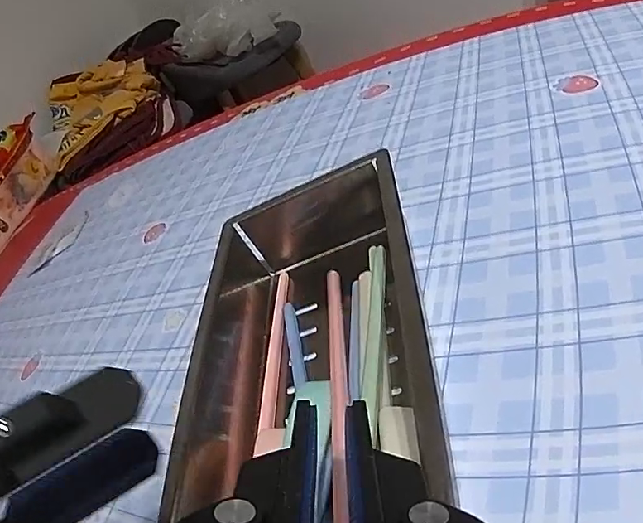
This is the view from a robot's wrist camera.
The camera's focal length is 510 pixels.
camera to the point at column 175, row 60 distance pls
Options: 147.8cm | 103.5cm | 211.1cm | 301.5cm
103.5cm
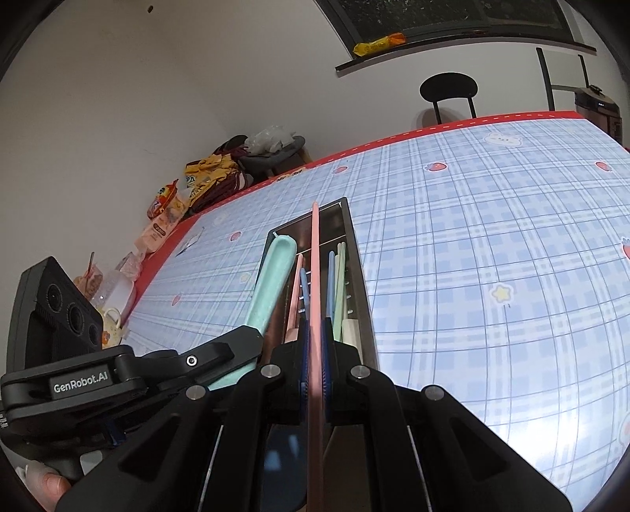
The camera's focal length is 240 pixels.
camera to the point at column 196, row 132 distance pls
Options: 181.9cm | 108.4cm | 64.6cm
108.4cm
